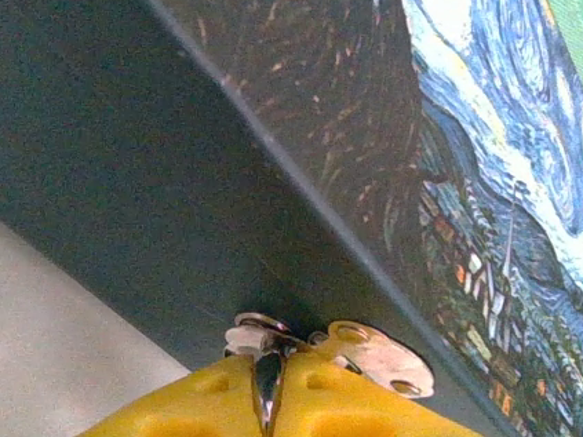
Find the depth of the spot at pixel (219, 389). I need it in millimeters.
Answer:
Roughly 81 mm from the viewpoint.
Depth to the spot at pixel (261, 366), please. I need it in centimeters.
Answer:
Depth: 8.8 cm.
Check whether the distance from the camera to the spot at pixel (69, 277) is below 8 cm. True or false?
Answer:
false
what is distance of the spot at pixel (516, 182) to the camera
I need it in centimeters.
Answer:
Around 11.2 cm.
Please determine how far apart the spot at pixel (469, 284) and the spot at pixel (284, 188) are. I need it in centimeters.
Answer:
4.4 cm
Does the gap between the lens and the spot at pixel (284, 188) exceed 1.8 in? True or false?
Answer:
true
